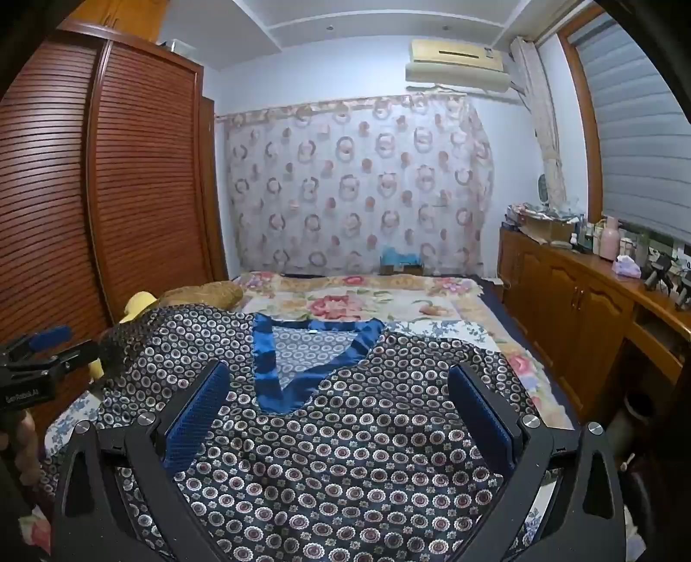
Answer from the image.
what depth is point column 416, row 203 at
1.93m
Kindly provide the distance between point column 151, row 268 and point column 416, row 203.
1.81m
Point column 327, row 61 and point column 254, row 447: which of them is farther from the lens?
point column 327, row 61
